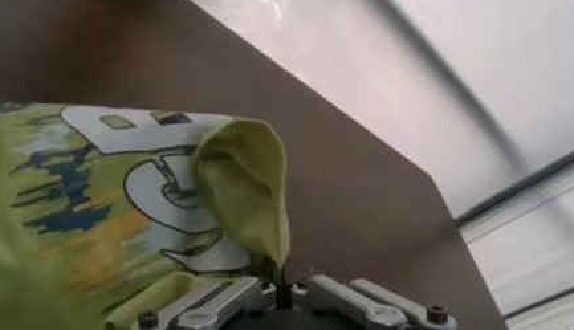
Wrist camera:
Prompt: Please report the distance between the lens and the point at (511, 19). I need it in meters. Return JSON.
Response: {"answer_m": 0.858}

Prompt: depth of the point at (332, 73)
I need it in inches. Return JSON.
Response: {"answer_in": 35.4}

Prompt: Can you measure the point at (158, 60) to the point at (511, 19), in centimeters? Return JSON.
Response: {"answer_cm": 74.0}

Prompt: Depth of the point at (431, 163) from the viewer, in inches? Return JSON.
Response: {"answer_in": 46.0}

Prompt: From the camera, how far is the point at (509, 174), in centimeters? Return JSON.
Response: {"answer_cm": 126.1}

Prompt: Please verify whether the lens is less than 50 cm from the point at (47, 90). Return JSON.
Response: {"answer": true}

